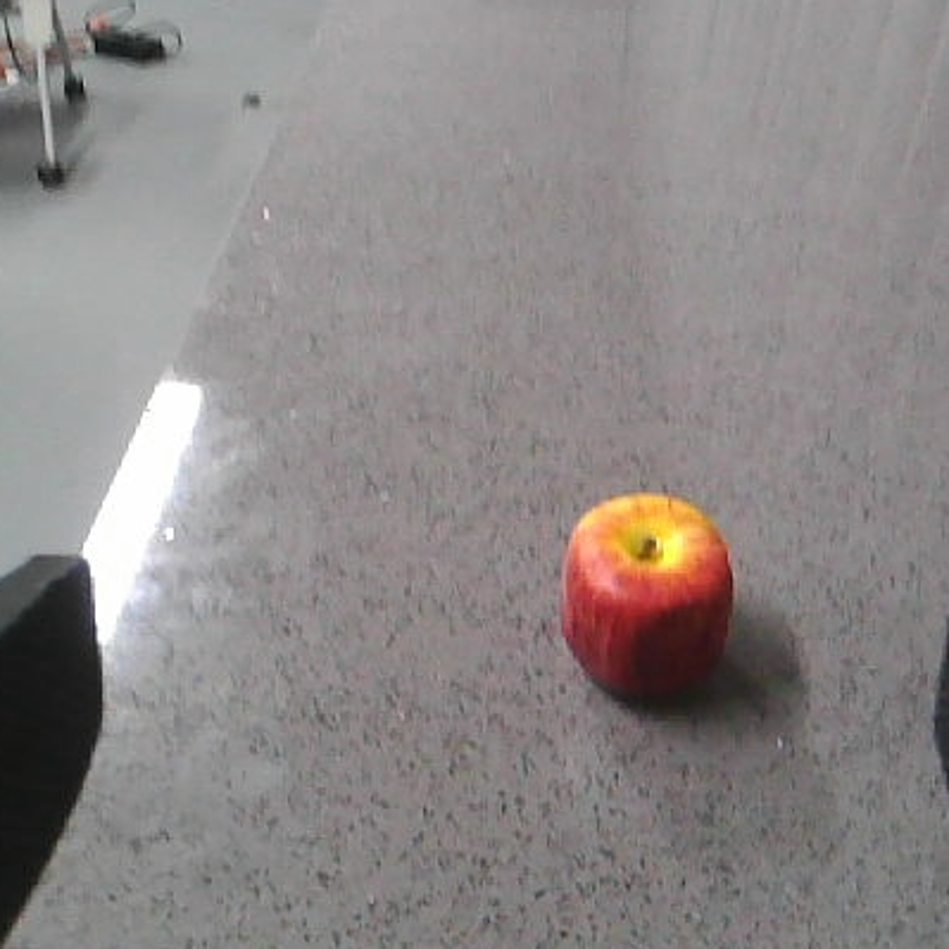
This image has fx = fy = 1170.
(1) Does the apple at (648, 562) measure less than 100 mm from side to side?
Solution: yes
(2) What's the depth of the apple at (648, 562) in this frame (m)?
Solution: I'd estimate 0.442 m.
